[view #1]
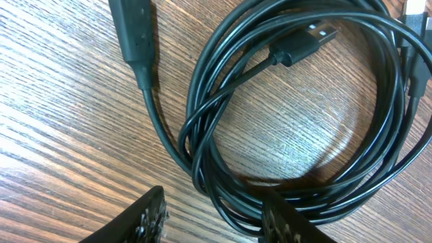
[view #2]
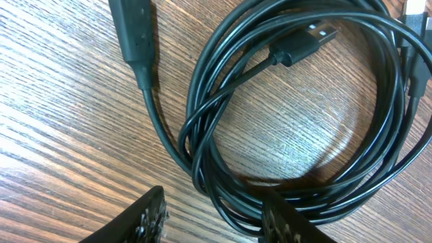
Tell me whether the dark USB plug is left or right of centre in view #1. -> right
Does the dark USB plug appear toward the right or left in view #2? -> right
